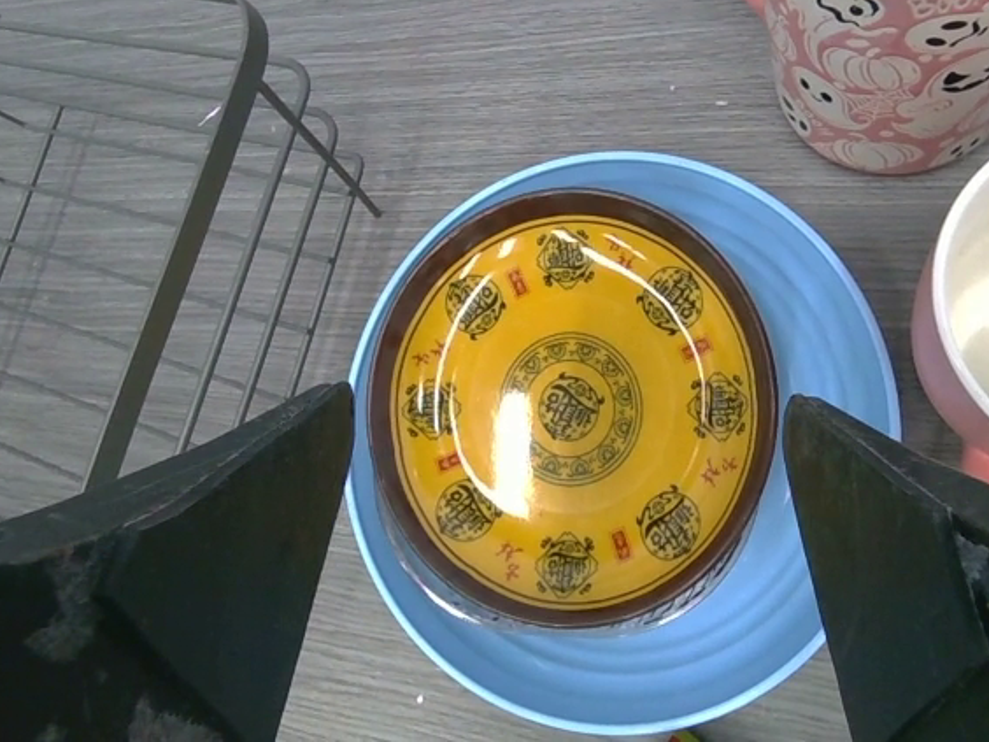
### Would the part of the light blue plate near (647, 681) be in the half of this photo touching the neighbouring image if the neighbour went on the left?
a. yes b. no
b. no

### After a quarter turn to the left, which edge would the light blue plate near (647, 681) be closer to, the top or bottom?
a. bottom b. top
b. top

